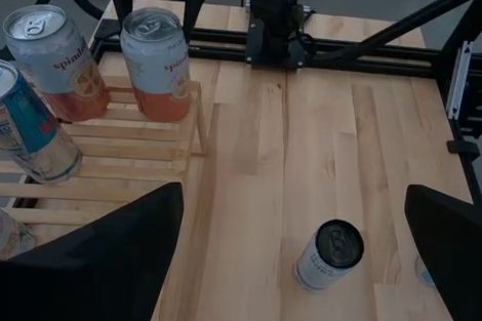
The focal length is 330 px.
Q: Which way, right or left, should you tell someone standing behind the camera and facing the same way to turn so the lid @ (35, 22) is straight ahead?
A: Left
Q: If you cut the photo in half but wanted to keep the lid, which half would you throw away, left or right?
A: Right
